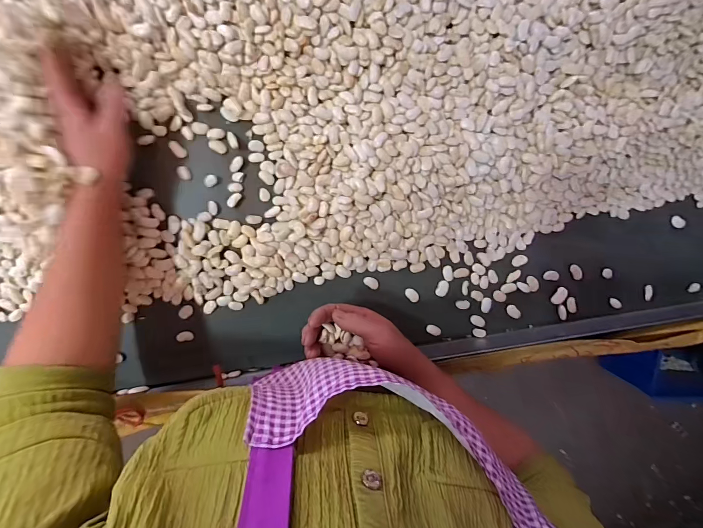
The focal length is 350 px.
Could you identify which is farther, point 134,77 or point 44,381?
point 134,77

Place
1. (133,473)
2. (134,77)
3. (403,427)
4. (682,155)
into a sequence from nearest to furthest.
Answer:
(133,473) < (403,427) < (134,77) < (682,155)

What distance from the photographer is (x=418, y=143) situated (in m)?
0.401

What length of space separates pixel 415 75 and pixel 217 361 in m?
0.420

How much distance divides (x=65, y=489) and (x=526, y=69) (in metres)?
0.560

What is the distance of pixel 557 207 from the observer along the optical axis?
0.455 m

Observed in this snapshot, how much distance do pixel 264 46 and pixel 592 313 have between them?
528mm

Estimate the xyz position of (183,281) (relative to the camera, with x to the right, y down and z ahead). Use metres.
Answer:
(-0.202, 0.022, 0.416)

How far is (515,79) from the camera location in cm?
39.9

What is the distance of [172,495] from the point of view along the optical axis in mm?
200

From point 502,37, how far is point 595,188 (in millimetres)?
223

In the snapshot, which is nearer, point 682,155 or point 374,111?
point 374,111

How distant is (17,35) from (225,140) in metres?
0.187

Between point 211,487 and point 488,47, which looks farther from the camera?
point 488,47

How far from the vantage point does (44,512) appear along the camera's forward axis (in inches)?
7.68

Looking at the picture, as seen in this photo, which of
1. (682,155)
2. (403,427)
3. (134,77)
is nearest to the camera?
(403,427)

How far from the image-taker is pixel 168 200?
412 mm

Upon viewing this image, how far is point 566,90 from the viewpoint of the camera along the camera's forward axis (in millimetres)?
419

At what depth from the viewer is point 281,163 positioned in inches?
16.05

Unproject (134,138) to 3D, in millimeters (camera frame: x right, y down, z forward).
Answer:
(-248, -143, 395)

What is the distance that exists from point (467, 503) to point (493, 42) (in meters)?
0.456

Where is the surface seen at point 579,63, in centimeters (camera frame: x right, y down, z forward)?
(27.4, -24.1, 41.6)

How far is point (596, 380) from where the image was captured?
1297 millimetres
